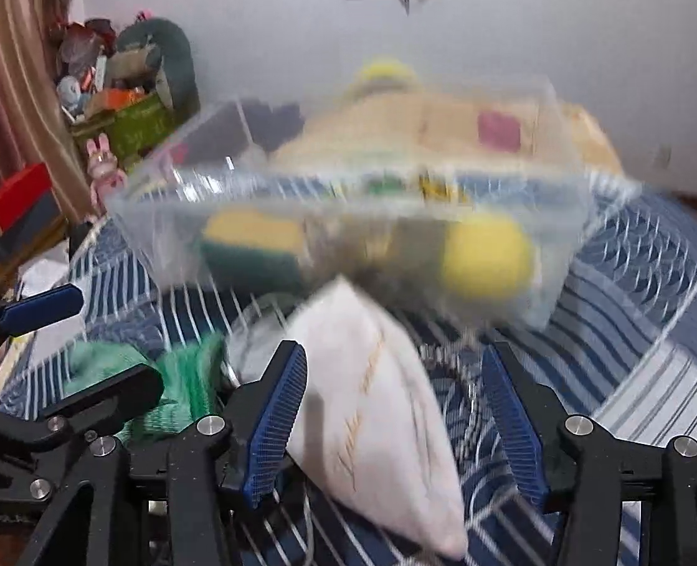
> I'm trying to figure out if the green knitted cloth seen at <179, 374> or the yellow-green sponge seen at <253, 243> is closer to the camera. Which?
green knitted cloth
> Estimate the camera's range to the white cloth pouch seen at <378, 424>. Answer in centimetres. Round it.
12
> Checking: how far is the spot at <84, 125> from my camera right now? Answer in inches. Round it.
51
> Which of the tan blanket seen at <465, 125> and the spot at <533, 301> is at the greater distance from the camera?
tan blanket seen at <465, 125>
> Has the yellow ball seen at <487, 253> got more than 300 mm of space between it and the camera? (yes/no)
No
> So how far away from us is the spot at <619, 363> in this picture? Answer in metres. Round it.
0.15
